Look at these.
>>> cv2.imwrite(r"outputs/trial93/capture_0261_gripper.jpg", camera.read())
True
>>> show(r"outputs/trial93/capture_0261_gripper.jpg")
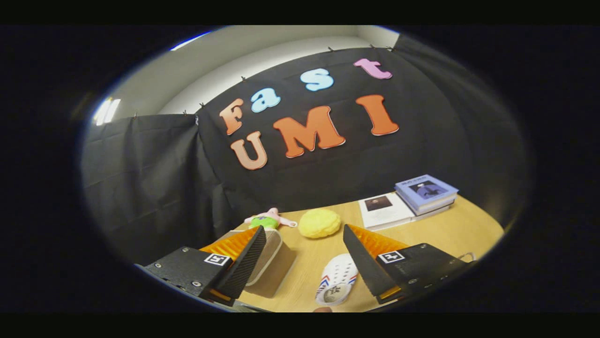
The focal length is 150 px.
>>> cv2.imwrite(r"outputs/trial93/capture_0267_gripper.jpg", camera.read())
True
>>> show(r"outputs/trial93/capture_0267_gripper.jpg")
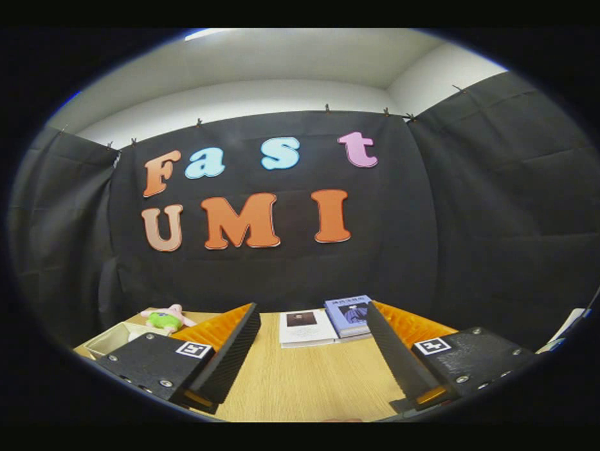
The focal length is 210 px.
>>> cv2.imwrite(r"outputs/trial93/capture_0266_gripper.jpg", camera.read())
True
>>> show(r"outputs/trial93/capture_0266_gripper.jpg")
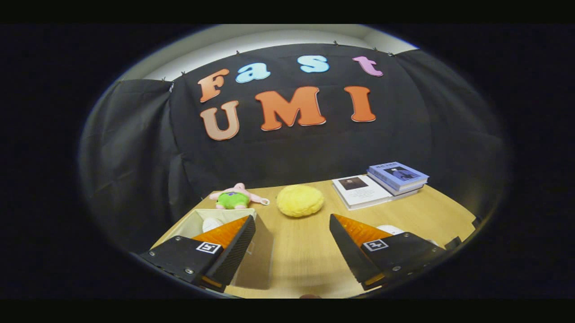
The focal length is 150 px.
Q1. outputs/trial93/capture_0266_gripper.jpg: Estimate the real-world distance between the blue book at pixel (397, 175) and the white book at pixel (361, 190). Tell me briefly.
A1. Around 6.7 inches, point to point.

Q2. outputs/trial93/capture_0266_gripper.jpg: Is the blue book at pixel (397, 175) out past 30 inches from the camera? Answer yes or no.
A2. No

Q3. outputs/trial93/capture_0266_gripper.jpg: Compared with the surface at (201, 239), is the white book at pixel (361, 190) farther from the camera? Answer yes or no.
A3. Yes

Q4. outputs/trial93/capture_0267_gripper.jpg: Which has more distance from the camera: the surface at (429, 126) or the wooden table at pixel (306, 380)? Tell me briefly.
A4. The surface at (429, 126) is deeper.

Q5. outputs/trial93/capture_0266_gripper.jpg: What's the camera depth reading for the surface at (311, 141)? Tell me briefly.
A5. It's roughly 31.6 inches from the lens.

